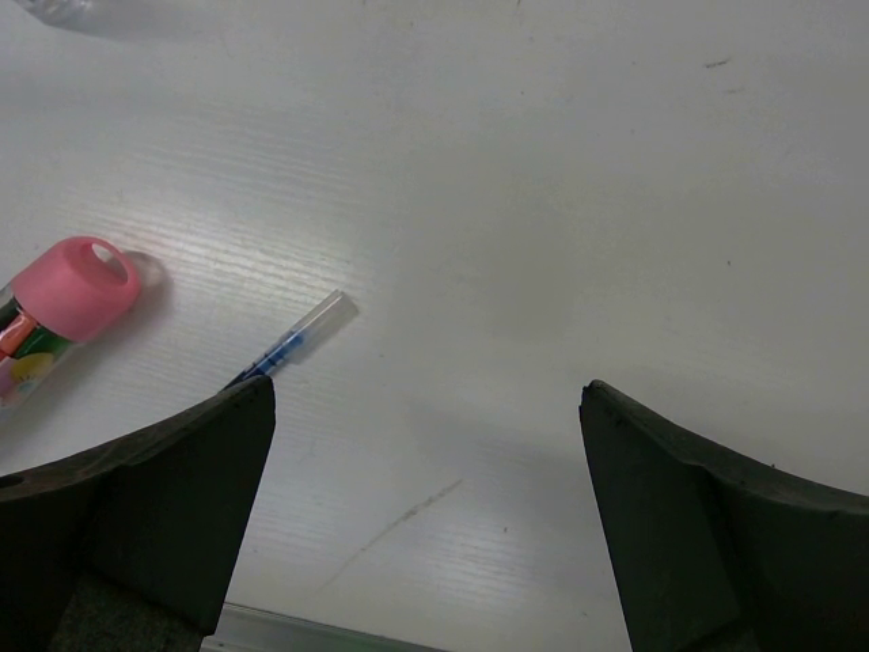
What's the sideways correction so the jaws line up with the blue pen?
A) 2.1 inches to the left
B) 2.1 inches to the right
A
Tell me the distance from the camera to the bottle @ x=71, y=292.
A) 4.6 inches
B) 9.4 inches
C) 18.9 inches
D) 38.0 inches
B
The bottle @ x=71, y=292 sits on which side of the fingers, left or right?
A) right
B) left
B
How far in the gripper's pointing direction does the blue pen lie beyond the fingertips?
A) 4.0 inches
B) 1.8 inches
A
